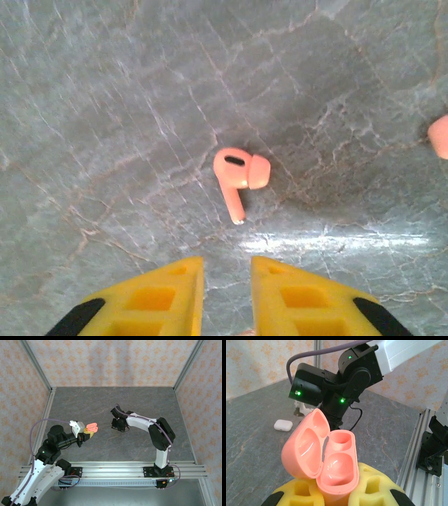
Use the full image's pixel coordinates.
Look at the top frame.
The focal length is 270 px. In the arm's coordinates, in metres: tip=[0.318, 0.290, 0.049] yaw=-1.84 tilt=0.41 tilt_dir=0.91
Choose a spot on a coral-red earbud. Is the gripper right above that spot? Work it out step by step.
Coral-red earbud: pixel (241, 175)
Spot straight below the gripper: (253, 226)
Error right in the image ≈ -0.002 m
Error up in the image ≈ 0.027 m
Image right, in the arm's axes = (cos(yaw), sin(yaw)) = (cos(-1.84), sin(-1.84)) = (-0.266, -0.964)
Image up, in the arm's axes = (-sin(yaw), cos(yaw)) = (0.964, -0.266)
Move = error right * image right + error up * image up = -0.002 * (-0.266, -0.964) + 0.027 * (0.964, -0.266) = (0.027, -0.005) m
Goal = tip + move = (0.318, 0.290) + (0.027, -0.005) = (0.345, 0.285) m
Distance to move = sqrt(0.027^2 + (-0.005)^2) = 0.027 m
Lined up (within 0.02 m)? 0.027 >= 0.02, so no
